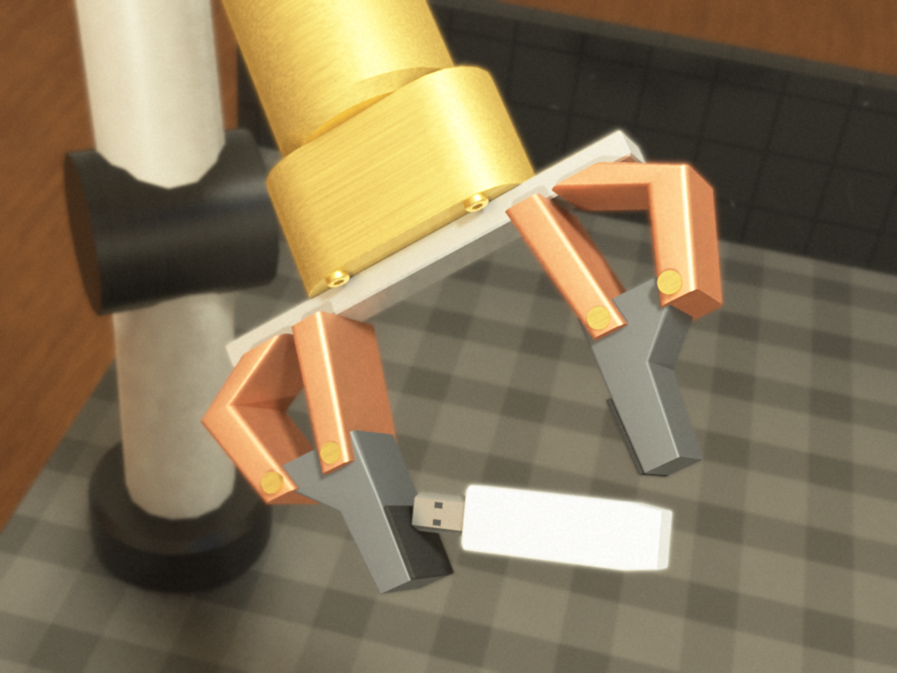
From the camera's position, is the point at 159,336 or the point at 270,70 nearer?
the point at 270,70

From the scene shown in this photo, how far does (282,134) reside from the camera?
29.3cm

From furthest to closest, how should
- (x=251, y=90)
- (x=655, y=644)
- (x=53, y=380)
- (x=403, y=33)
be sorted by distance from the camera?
(x=53, y=380)
(x=251, y=90)
(x=655, y=644)
(x=403, y=33)

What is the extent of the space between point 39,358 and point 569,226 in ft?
4.954

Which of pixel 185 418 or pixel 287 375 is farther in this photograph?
pixel 185 418

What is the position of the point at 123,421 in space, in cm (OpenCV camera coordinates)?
(-14.5, 3.8, 61.9)

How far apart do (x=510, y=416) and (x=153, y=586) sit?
0.730 feet

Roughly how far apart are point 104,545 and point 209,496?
2.19 inches

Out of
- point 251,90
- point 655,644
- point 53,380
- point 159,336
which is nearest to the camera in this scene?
point 159,336

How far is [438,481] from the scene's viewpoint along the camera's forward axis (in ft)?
2.364

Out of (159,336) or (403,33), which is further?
(159,336)

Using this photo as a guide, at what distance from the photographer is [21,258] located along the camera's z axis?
1.842 m

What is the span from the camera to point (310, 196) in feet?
0.952

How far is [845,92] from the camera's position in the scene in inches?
32.78

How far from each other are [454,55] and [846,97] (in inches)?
9.53

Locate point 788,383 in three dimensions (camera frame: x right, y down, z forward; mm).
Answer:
(199, 28, 808)

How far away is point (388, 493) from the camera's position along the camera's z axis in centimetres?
28.5

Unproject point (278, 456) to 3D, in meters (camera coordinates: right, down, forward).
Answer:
(-0.036, 0.025, 0.292)

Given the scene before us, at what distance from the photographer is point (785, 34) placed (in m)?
2.568

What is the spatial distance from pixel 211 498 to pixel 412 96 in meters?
0.390

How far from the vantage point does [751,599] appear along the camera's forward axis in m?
0.679

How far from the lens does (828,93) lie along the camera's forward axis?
0.836 metres

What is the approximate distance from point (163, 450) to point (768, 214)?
1.498 ft
